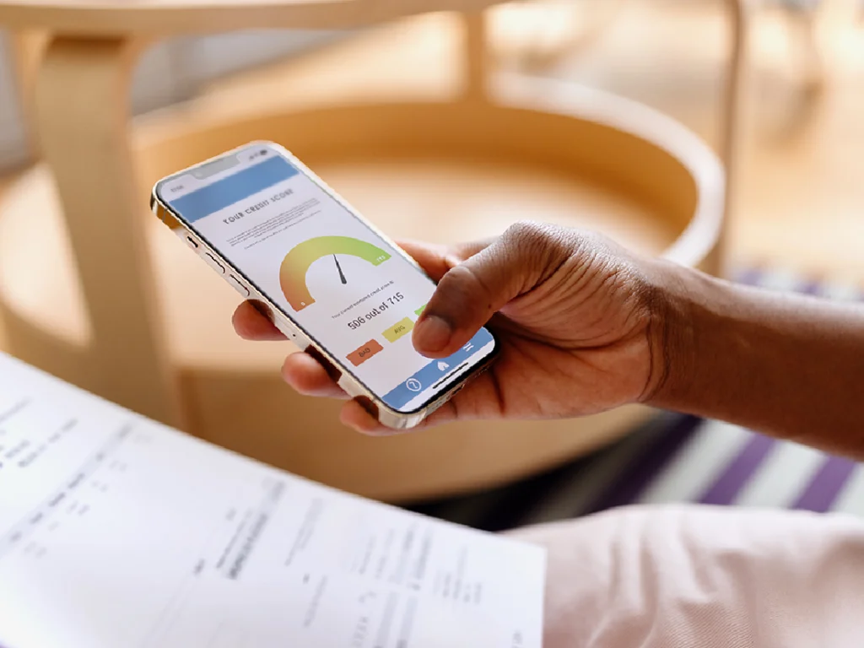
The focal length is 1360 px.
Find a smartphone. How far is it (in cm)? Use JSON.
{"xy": [319, 277], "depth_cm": 52.0}
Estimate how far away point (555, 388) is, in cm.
54.6
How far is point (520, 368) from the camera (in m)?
0.546
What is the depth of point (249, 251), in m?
0.510
